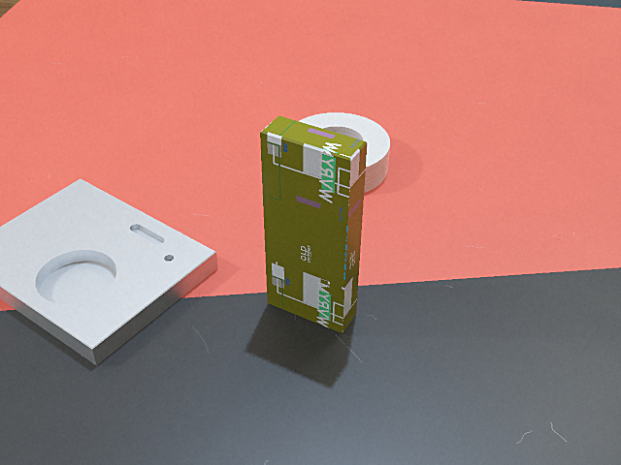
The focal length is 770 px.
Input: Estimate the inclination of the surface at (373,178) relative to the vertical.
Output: 0°
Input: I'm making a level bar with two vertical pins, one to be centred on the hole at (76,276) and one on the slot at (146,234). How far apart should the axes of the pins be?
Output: 4.5 cm
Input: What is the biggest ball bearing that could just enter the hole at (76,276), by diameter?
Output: 4.0 cm
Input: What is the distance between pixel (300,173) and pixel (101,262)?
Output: 13.8 cm
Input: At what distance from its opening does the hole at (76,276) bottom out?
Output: 0.8 cm
